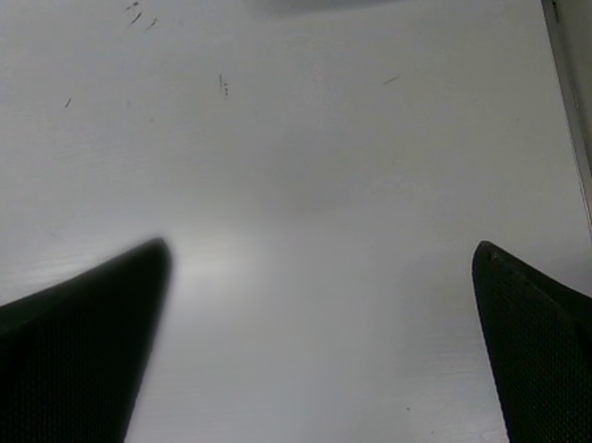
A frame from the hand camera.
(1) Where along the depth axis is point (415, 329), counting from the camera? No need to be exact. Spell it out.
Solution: Thirty-four centimetres.
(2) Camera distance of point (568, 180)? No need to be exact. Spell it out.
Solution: Thirty-three centimetres.
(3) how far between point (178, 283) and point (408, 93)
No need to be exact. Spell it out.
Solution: Twenty-one centimetres.
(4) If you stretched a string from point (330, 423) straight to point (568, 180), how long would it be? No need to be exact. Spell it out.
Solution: Twenty-two centimetres.
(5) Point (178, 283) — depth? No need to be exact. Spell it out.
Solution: Thirty-seven centimetres.
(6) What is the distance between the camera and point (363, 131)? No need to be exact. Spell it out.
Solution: Thirty-five centimetres.
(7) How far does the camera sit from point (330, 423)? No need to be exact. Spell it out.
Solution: Thirty-four centimetres.
